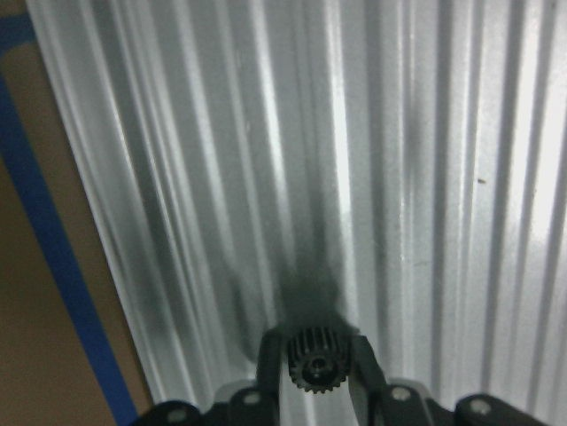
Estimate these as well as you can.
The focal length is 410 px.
The small black toothed bearing gear: how wide? Use centimeters.
Answer: approximately 2.2 cm
The small black toothed bearing gear — depth? Use centimeters.
Answer: approximately 14.2 cm
